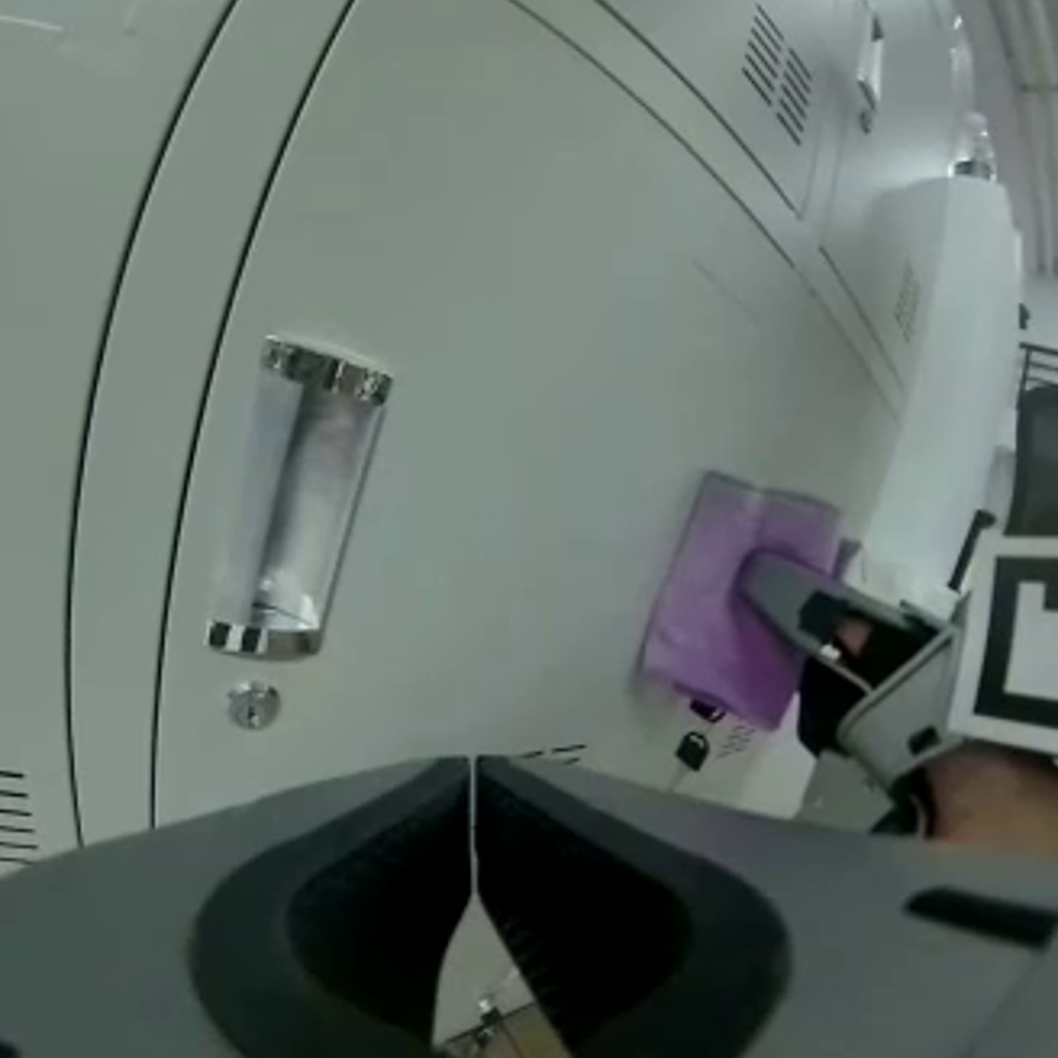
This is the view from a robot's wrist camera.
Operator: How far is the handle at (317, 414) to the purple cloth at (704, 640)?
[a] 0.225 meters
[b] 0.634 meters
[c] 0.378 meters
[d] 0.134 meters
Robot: a
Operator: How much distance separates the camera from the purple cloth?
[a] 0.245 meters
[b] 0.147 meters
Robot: a
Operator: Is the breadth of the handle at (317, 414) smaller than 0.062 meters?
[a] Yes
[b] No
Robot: a
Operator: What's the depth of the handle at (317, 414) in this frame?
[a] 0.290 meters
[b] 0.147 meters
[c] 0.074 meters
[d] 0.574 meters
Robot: b
